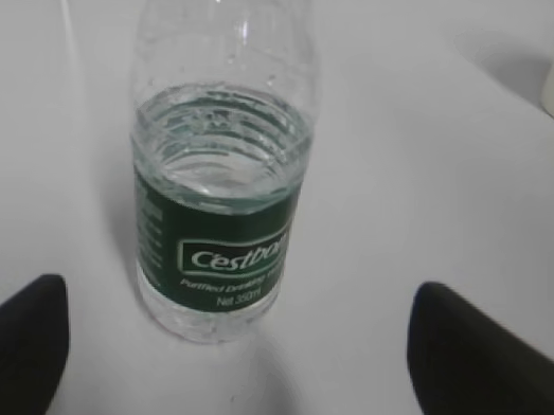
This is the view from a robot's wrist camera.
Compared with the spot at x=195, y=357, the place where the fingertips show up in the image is higher.
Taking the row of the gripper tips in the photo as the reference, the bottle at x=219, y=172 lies above it.
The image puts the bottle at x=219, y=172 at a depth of 15 cm.
